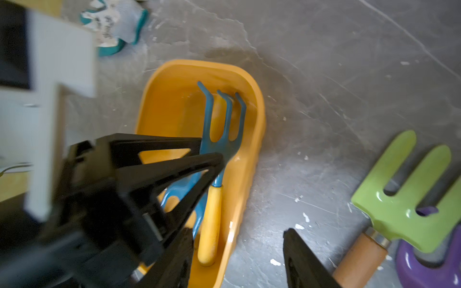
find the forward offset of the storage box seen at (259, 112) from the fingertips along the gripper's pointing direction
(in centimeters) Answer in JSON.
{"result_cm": 8.9}
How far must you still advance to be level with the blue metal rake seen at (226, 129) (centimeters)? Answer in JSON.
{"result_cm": 11.7}
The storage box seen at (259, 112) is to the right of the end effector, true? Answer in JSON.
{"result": true}
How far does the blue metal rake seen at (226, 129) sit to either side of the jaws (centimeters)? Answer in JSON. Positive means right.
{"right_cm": -1.2}
